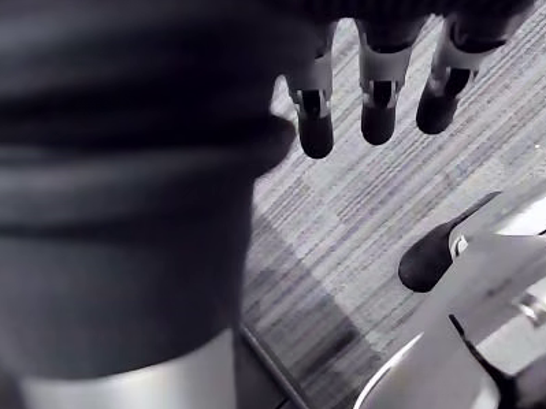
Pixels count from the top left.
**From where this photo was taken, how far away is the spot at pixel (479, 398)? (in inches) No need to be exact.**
Looking through the camera, the spot at pixel (479, 398) is about 4 inches away.

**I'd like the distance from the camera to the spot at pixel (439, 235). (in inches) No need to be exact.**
In camera coordinates, the spot at pixel (439, 235) has a depth of 22 inches.

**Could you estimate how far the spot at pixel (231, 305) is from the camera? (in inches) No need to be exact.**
Looking through the camera, the spot at pixel (231, 305) is about 3 inches away.

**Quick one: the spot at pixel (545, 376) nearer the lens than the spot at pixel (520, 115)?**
Yep

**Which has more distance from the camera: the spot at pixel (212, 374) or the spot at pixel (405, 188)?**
In this photo, of the spot at pixel (405, 188) and the spot at pixel (212, 374), the more distant one is the spot at pixel (405, 188).

